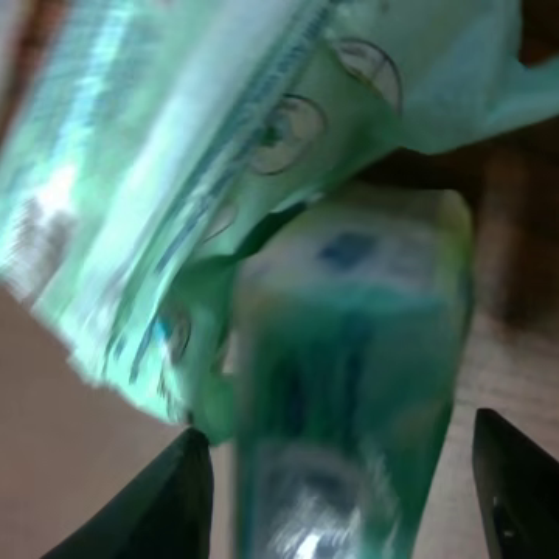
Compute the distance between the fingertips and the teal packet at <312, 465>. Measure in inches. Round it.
1in.
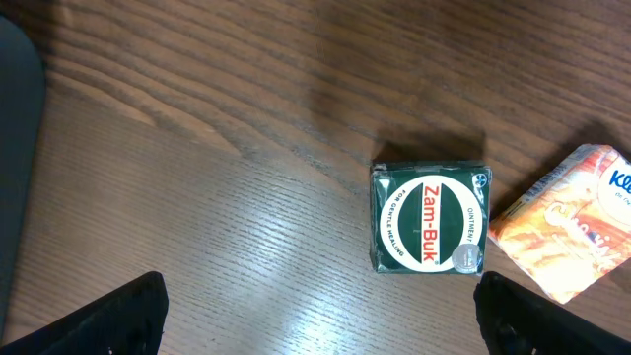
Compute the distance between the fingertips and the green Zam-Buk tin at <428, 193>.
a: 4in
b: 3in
a
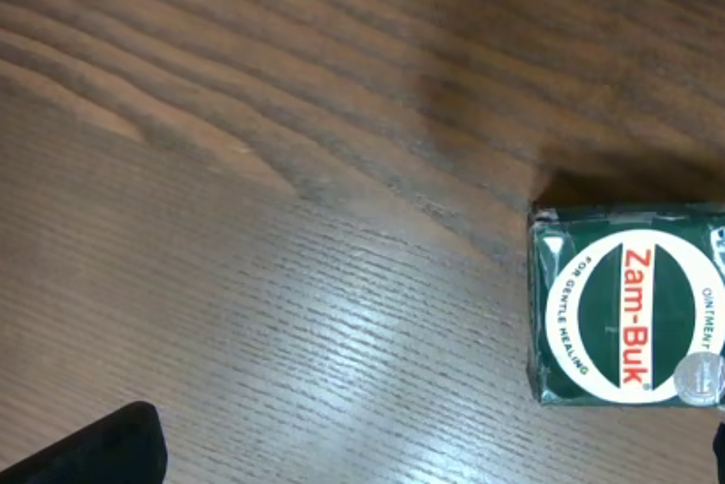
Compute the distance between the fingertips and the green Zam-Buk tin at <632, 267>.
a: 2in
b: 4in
b
